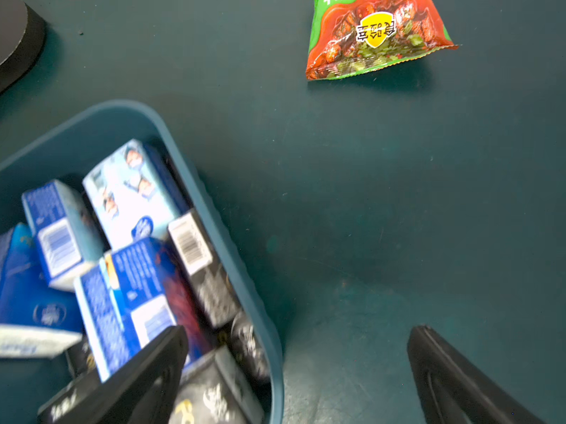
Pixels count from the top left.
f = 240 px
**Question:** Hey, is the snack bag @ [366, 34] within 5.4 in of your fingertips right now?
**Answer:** no

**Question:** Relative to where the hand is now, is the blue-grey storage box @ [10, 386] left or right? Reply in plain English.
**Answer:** The blue-grey storage box @ [10, 386] is positioned to the gripper's left.

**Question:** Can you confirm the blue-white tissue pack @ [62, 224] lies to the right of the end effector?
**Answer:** no

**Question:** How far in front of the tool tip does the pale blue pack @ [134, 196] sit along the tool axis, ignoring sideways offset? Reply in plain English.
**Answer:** Ignoring sideways offset, the pale blue pack @ [134, 196] is ahead of the fingertips along the gripper's pointing direction by 9.8 cm.

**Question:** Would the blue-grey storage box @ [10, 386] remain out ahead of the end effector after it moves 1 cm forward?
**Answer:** yes

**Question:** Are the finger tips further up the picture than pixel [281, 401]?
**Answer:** Yes.

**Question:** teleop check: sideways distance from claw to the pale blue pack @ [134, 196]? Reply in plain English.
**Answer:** The side offset from the fingertips to the pale blue pack @ [134, 196] works out to 11.5 cm left.

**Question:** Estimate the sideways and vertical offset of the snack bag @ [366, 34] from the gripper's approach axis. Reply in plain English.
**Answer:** In the gripper's frame, pointing the fingers straight at the snack bag @ [366, 34] calls for a shift of 6.6 cm right and 12.2 cm up.

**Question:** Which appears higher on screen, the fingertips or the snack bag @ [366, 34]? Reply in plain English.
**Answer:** The snack bag @ [366, 34] is higher in the photo.

